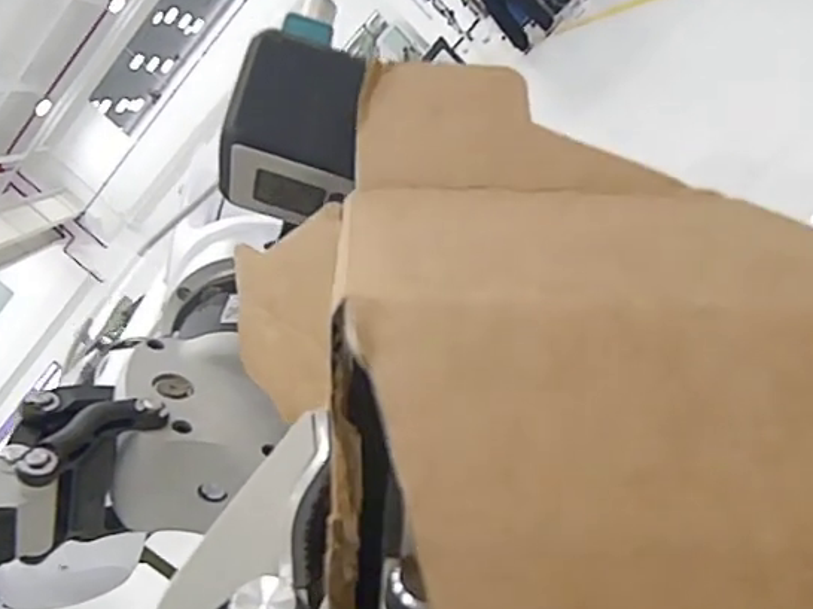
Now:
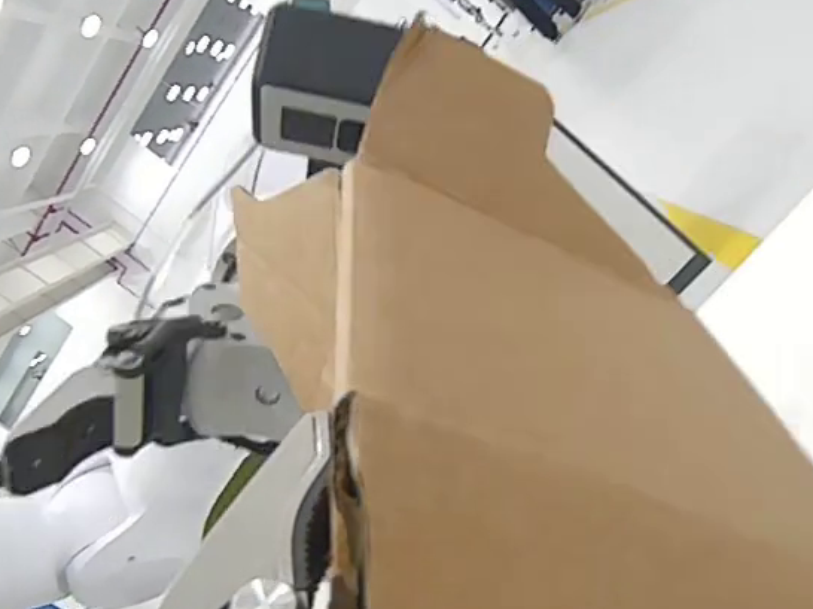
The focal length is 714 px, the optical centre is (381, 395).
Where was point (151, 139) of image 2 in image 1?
[110, 107]
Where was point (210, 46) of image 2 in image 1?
[179, 19]
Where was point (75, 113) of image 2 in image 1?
[32, 72]
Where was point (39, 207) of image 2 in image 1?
out of view
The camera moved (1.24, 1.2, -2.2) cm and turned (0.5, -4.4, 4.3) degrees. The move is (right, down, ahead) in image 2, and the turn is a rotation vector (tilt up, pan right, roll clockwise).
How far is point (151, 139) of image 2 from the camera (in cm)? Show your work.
Same point in image 1: (110, 107)
Lens distortion: small
Corrected for the turn = (110, 107) rotated by (-0.5, 4.4, -4.3) degrees = (152, 140)
Shift in x = 152 - 151 = 1 px, too small to triangulate
Estimated depth ≈ 654.2 cm
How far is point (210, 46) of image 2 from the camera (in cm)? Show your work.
Same point in image 1: (179, 19)
Lens distortion: small
Corrected for the turn = (179, 19) rotated by (-0.5, 4.4, -4.3) degrees = (211, 48)
Shift in y = 48 - 46 = 2 px, too small to triangulate
Estimated depth ≈ 642.8 cm
